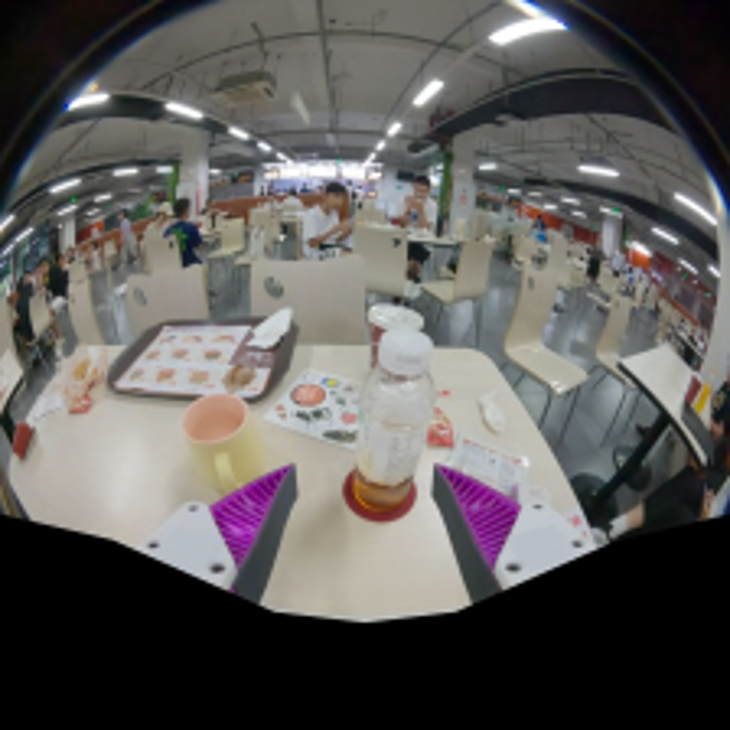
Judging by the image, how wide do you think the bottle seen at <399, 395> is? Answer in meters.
~0.057 m
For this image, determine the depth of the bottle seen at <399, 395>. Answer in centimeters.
~21.5 cm
